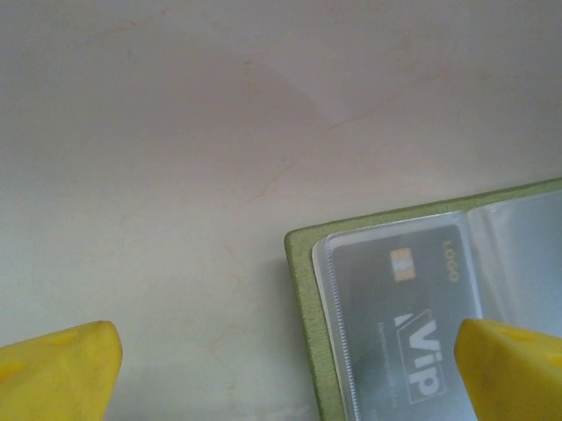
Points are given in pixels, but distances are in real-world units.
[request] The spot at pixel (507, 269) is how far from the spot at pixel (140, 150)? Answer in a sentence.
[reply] I'd say 16.1 centimeters.
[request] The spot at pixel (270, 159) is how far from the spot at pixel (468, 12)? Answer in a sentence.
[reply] I'd say 11.6 centimeters.
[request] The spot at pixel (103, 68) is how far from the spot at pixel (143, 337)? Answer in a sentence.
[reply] I'd say 11.1 centimeters.
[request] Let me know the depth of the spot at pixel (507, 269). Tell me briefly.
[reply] Roughly 14.5 centimeters from the viewpoint.
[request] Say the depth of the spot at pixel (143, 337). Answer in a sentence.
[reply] That's 13.4 centimeters.
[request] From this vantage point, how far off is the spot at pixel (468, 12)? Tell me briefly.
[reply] Estimated at 15.8 centimeters.
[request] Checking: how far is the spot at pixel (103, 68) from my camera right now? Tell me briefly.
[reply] Roughly 14.3 centimeters.
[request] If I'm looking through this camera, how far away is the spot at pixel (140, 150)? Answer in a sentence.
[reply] Its depth is about 14.1 centimeters.
